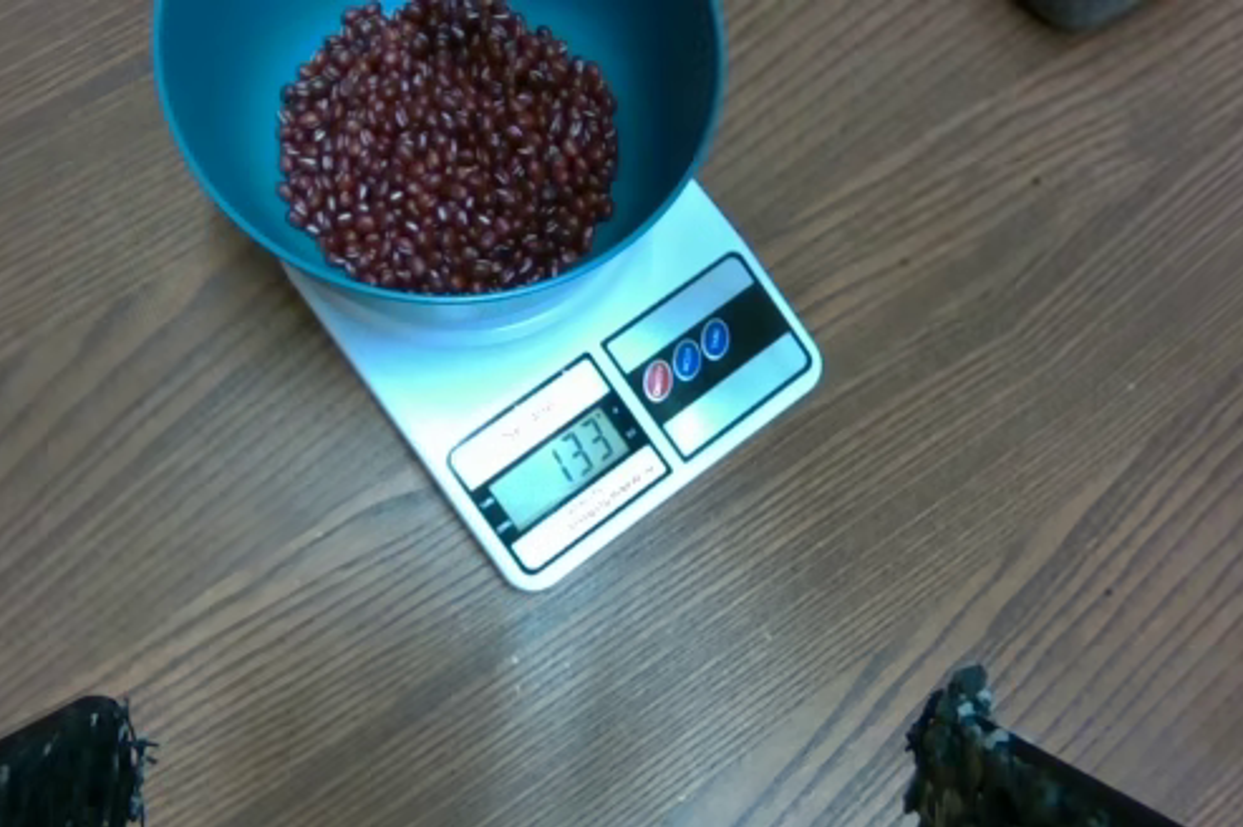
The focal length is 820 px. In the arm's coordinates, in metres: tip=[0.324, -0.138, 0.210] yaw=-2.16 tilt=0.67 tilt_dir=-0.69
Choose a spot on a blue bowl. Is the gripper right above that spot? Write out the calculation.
Blue bowl: pixel (233, 46)
Where the gripper would land: (488, 666)
Offset right in the picture: about -0.086 m
Offset up in the picture: about 0.196 m
Picture right, in the arm's axes = (cos(yaw), sin(yaw)) = (cos(-2.16), sin(-2.16)) = (-0.556, -0.831)
Picture up, in the arm's axes = (-sin(yaw), cos(yaw)) = (0.831, -0.556)
Move = offset right * picture right + offset up * picture up = -0.086 * (-0.556, -0.831) + 0.196 * (0.831, -0.556) = (0.211, -0.038) m
New position = tip + move = (0.324, -0.138) + (0.211, -0.038) = (0.535, -0.176) m
Length of the move = sqrt(0.211^2 + (-0.038)^2) = 0.214 m
Lined up (within 0.02 m)? 0.214 >= 0.02, so no
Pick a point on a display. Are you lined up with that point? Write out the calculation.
Display: pixel (573, 457)
Where the gripper would land: (488, 666)
Offset right in the picture: about 0.030 m
Offset up in the picture: about 0.075 m
Picture right, in the arm's axes = (cos(yaw), sin(yaw)) = (cos(-2.16), sin(-2.16)) = (-0.556, -0.831)
Picture up, in the arm's axes = (-sin(yaw), cos(yaw)) = (0.831, -0.556)
Move = offset right * picture right + offset up * picture up = 0.030 * (-0.556, -0.831) + 0.075 * (0.831, -0.556) = (0.046, -0.067) m
New position = tip + move = (0.324, -0.138) + (0.046, -0.067) = (0.370, -0.205) m
Length of the move = sqrt(0.046^2 + (-0.067)^2) = 0.081 m
Lined up (within 0.02 m)? 0.081 >= 0.02, so no
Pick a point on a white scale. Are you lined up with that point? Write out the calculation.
White scale: pixel (568, 399)
Where the gripper would land: (488, 666)
Offset right in the picture: about 0.028 m
Offset up in the picture: about 0.097 m
Picture right, in the arm's axes = (cos(yaw), sin(yaw)) = (cos(-2.16), sin(-2.16)) = (-0.556, -0.831)
Picture up, in the arm's axes = (-sin(yaw), cos(yaw)) = (0.831, -0.556)
Move = offset right * picture right + offset up * picture up = 0.028 * (-0.556, -0.831) + 0.097 * (0.831, -0.556) = (0.065, -0.077) m
New position = tip + move = (0.324, -0.138) + (0.065, -0.077) = (0.389, -0.215) m
Length of the move = sqrt(0.065^2 + (-0.077)^2) = 0.101 m
Lined up (within 0.02 m)? 0.101 >= 0.02, so no
